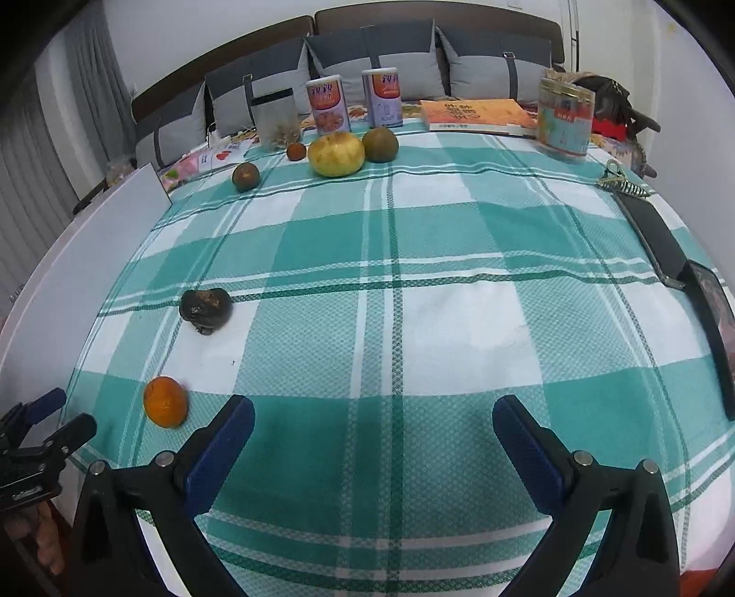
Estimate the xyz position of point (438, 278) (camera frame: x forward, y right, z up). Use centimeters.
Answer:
(18.6, 4.4, 2.5)

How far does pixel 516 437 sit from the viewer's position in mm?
85

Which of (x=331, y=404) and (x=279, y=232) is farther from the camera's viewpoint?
(x=279, y=232)

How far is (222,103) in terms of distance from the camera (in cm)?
94.0

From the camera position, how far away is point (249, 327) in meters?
0.18

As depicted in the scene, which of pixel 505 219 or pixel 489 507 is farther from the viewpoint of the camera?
pixel 505 219

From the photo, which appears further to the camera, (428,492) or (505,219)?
(505,219)

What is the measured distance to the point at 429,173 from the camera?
286 mm

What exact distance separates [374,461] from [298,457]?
3.8 centimetres

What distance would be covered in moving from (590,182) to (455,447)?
1.208 ft

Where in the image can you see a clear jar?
(275, 120)

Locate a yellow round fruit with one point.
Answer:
(336,154)

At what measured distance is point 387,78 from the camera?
355mm

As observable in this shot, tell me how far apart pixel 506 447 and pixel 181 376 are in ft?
0.65

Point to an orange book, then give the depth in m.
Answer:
(477, 115), 0.385 m

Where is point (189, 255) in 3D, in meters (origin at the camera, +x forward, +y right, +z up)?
(0.260, -0.202, 0.067)

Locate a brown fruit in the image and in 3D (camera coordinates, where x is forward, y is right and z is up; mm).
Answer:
(245,177), at (312, -165, 181)

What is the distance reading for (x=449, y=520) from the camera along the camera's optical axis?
0.319 feet

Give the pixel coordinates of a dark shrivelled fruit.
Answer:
[204,306]

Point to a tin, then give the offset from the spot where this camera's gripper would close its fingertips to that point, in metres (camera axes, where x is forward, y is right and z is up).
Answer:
(563,120), offset (0.127, 0.268, 0.311)

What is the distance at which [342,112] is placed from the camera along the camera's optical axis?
0.41m

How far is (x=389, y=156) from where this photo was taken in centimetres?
31.6

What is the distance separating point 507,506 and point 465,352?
0.281ft
